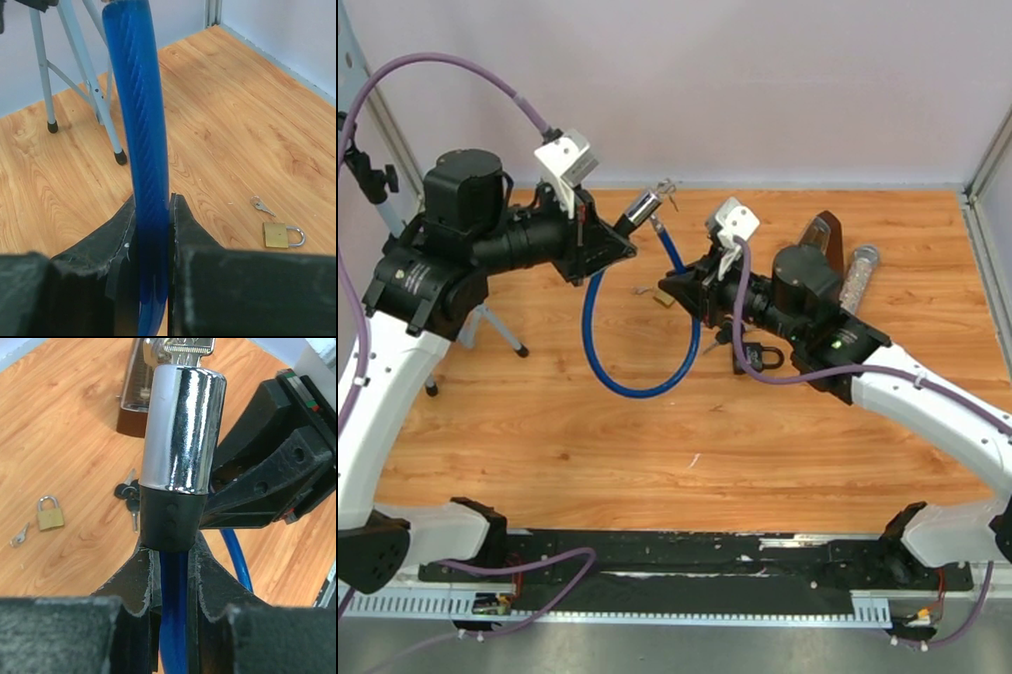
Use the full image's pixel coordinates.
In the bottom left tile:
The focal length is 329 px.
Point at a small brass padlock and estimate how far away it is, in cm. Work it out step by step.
Position in the image: (50, 515)
Edges: (36, 514), (60, 509)
Size in pixels = sqrt((60 - 36)**2 + (514 - 509)**2) = 25 px
Physical size ~ 3.7 cm
Distance = focal length * physical size / size in pixels = 329 * 3.7 / 25 = 48.7 cm
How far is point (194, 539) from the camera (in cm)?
11.5
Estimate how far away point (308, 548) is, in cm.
58.3
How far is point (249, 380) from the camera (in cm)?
71.6
